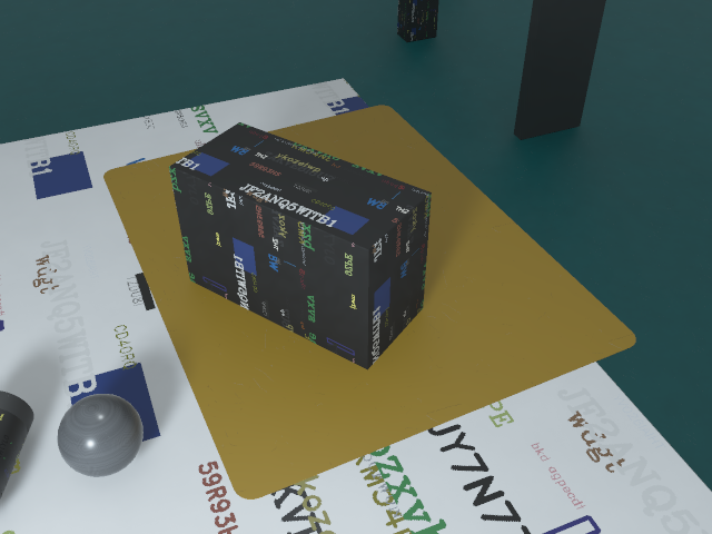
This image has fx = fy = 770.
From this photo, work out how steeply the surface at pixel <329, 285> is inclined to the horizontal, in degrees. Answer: 90°
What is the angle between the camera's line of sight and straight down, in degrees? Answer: 50°
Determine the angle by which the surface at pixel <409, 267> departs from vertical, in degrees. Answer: 0°
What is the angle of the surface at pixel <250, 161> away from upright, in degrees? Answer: 90°
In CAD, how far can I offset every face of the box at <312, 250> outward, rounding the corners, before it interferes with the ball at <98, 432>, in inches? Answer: 6 in
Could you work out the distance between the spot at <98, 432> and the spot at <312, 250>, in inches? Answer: 8 in
